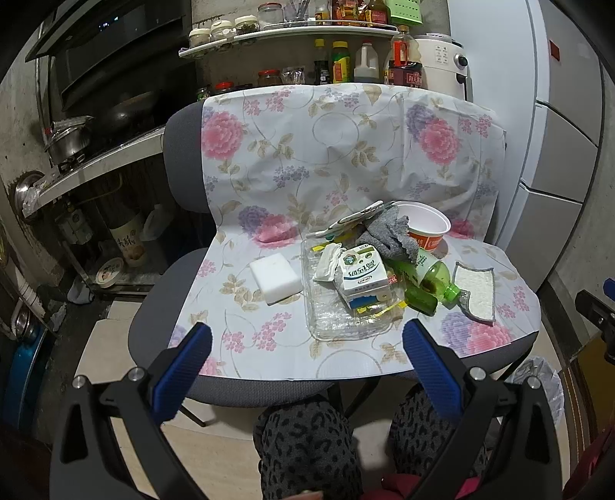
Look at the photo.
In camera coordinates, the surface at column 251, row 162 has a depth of 469 millimeters.
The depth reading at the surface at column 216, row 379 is 301 millimeters.
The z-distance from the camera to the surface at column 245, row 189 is 500 millimeters.
